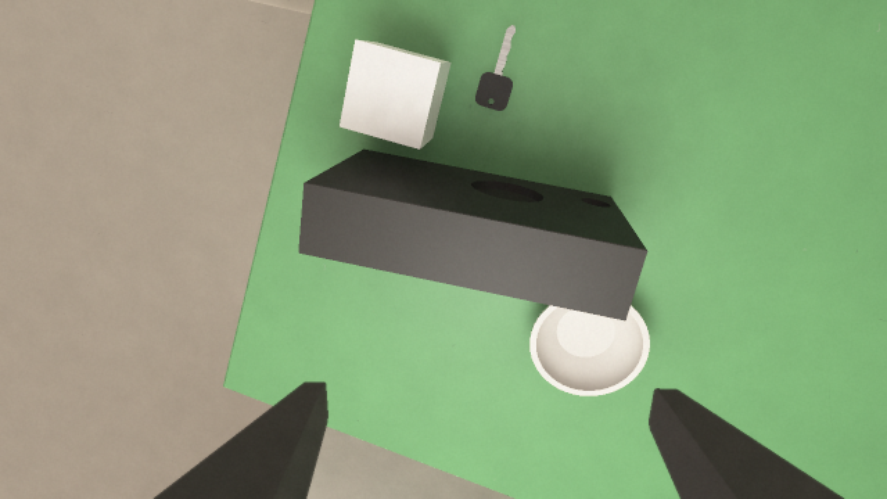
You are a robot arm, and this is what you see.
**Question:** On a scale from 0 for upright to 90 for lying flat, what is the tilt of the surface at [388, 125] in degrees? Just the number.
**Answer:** 90

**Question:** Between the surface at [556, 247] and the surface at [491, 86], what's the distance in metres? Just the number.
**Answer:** 0.14

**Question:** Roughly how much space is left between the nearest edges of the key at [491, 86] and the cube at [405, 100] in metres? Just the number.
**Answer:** 0.02

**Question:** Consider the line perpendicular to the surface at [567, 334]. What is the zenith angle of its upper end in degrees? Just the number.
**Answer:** 0

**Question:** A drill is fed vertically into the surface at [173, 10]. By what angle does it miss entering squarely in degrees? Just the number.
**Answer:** 0

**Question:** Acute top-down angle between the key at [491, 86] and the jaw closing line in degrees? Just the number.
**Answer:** 76

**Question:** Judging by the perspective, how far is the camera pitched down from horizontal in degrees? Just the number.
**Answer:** 70

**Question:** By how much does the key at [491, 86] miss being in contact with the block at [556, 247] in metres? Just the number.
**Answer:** 0.04

